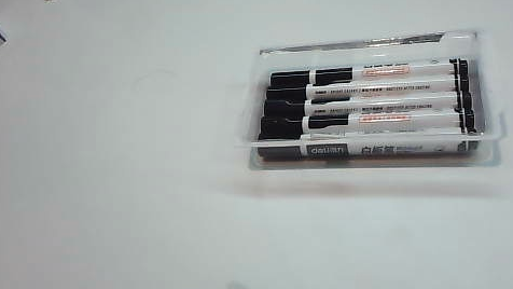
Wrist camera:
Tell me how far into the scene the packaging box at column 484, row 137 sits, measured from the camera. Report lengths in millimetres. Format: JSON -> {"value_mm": 305}
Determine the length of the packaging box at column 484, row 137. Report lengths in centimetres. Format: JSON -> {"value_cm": 17.5}
